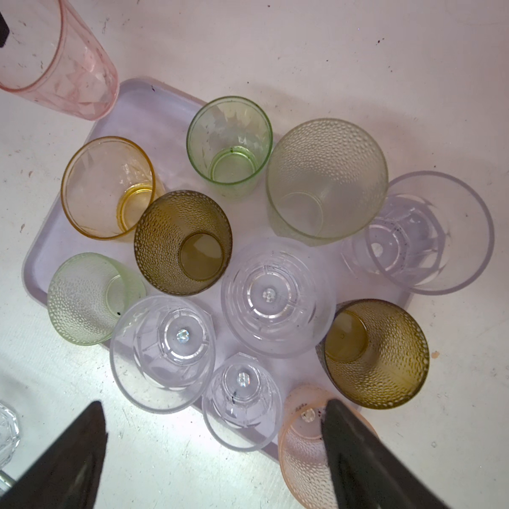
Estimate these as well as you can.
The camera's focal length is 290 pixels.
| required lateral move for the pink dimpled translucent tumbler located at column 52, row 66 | left |
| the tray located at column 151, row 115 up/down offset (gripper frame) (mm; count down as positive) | -74 |
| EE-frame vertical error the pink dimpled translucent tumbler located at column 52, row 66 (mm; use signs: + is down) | -109 |
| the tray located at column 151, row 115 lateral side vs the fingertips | left |
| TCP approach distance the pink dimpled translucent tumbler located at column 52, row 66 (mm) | 172 |
